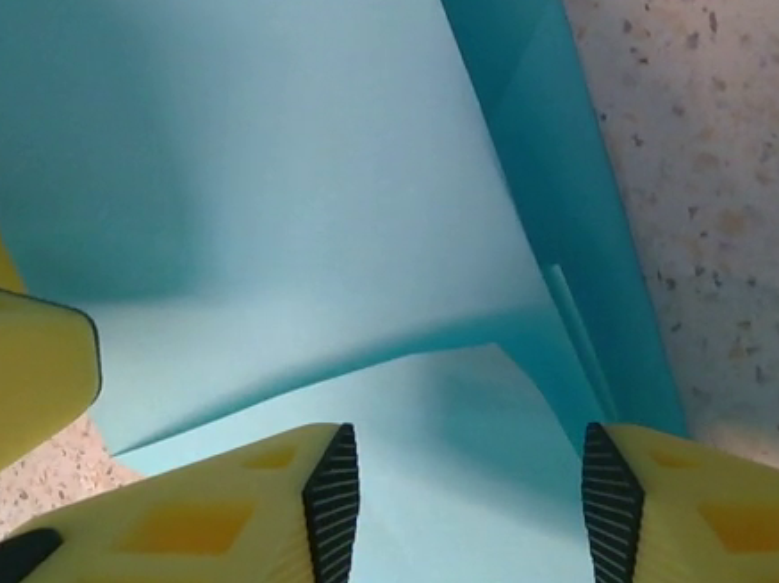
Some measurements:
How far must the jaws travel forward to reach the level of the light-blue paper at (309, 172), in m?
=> I'd say 0.036 meters.
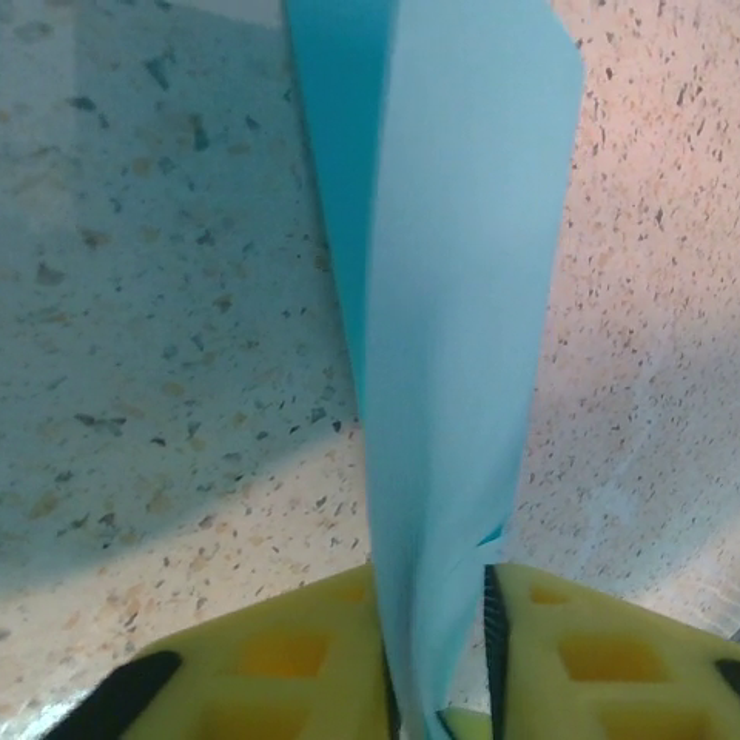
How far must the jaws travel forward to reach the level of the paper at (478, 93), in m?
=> I'd say 0.057 meters.
